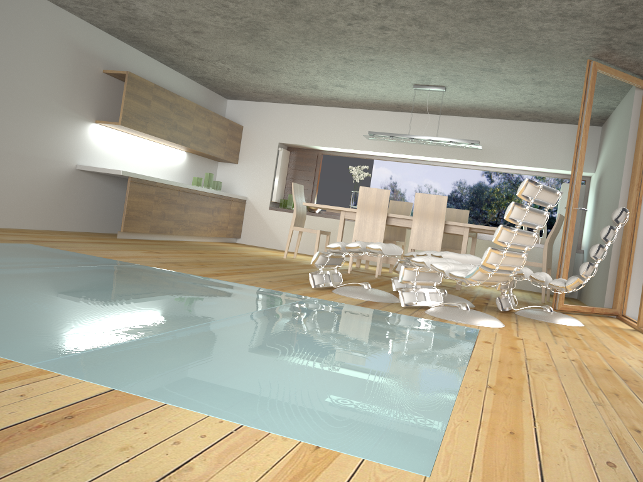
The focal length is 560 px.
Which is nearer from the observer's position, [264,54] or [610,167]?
[610,167]

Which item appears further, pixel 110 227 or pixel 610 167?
pixel 110 227

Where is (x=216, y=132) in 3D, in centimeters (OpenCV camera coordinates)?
(-165, -145, 881)

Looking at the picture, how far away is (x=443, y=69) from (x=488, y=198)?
3.01 meters

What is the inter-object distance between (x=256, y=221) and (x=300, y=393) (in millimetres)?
7896

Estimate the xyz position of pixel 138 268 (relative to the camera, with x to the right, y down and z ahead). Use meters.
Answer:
(-1.32, 0.32, 4.01)

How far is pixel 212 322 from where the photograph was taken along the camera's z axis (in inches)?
97.5

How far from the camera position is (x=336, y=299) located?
3.91m

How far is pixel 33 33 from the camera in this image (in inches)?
228

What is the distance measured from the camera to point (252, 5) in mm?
5210

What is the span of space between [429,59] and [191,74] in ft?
12.6

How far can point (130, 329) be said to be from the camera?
213cm

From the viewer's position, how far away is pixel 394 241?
24.8 ft

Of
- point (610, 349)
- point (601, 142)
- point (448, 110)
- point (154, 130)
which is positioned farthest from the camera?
point (448, 110)

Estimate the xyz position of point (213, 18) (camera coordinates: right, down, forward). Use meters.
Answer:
(-1.11, -2.12, 5.72)

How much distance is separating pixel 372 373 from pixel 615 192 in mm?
4546

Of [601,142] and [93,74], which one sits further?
[93,74]

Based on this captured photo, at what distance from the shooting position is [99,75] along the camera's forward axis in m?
6.76

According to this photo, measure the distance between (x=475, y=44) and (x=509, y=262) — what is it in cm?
262

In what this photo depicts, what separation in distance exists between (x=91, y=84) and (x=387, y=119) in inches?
172

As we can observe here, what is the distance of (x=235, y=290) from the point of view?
3.61 m

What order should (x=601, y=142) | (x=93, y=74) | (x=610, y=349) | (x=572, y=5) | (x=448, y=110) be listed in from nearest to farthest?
(x=610, y=349)
(x=572, y=5)
(x=601, y=142)
(x=93, y=74)
(x=448, y=110)

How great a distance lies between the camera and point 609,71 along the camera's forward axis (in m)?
5.36
